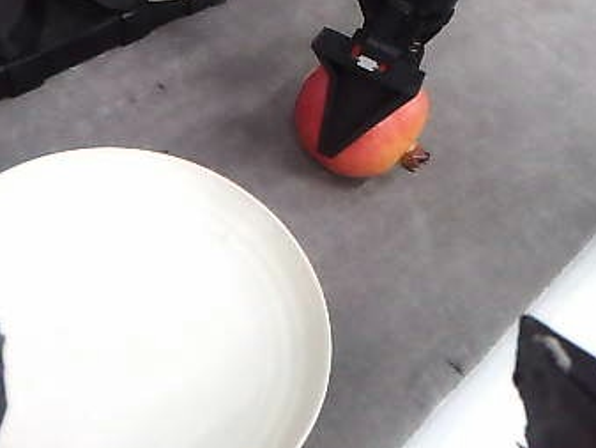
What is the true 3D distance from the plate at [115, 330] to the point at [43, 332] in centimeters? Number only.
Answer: 3.5
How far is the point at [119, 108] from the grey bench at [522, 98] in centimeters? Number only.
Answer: 31.6
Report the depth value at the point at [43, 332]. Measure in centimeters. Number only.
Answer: 39.1
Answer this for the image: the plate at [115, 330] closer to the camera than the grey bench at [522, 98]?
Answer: yes
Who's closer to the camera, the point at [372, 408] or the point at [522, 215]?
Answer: point at [372, 408]
